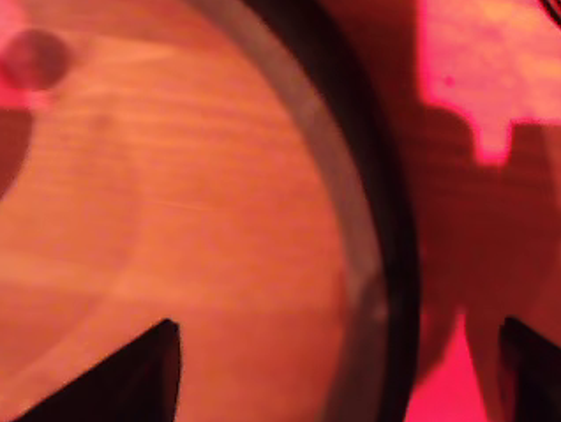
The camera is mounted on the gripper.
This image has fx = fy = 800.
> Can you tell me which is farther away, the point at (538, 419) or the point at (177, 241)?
point at (177, 241)
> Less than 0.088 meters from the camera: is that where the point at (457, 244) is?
no
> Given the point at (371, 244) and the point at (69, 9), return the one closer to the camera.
point at (371, 244)
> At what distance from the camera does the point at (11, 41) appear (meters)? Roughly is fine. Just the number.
0.15
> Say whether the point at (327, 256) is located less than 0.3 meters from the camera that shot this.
yes
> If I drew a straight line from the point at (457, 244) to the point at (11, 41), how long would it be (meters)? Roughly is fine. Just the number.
0.09
